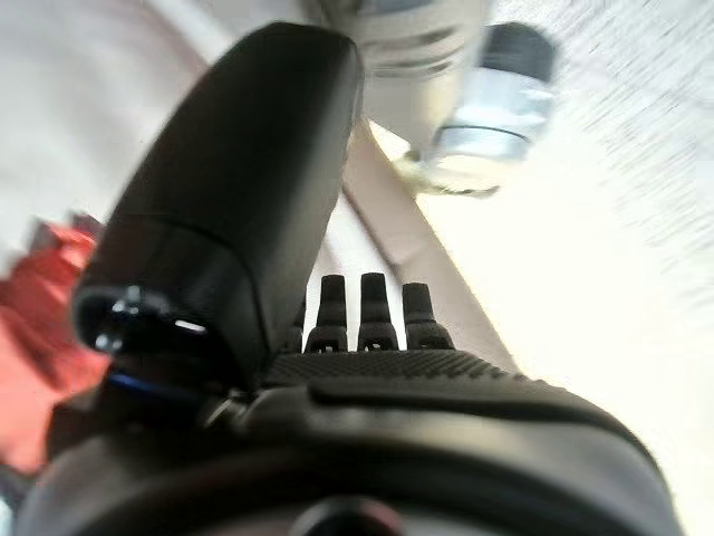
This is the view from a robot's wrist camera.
Q: Estimate how far from the lens pixel 512,268 is. Tell me briefly.
A: The photo places pixel 512,268 at a depth of 55.7 cm.
Q: Is pixel 85,203 further away from the camera than pixel 598,147? Return a boolean.
A: False
Q: What distance separates pixel 38,70 from the camera? Tell me briefly.
A: Along the camera's viewing axis, pixel 38,70 is 38.3 cm out.
Q: What is the distance between the camera and pixel 520,70? Tell me briefly.
A: The camera is separated from pixel 520,70 by 31.4 cm.
